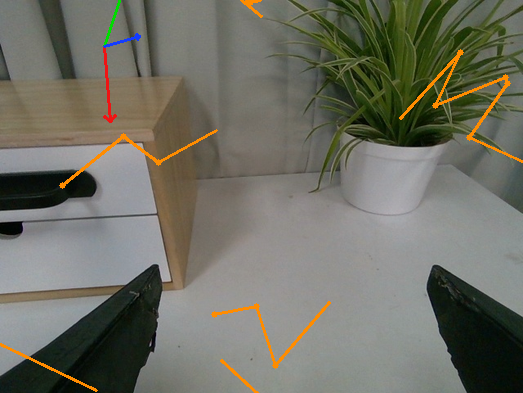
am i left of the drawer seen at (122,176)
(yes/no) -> no
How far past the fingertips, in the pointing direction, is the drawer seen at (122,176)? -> roughly 8.3 inches
